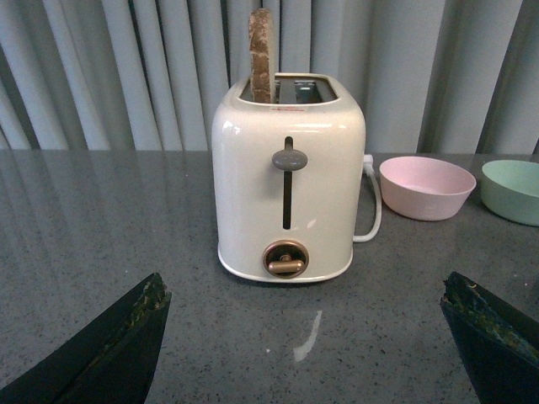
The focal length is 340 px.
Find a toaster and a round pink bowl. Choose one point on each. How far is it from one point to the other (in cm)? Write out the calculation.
Toaster: at (287, 156), depth: about 22.4 cm
Round pink bowl: at (439, 178), depth: about 46.7 cm
Difference across the image: about 22.5 cm
Depth difference = 46.7 - 22.4 = 24.3 cm
Straight-line distance = sqrt(difference across the image^2 + depth difference^2) = sqrt(22.5^2 + 24.3^2) = 33.1 cm
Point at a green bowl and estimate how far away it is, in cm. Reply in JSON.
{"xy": [520, 198], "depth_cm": 39.0}
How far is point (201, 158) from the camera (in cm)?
59.3
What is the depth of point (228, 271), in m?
0.334
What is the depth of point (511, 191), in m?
0.394
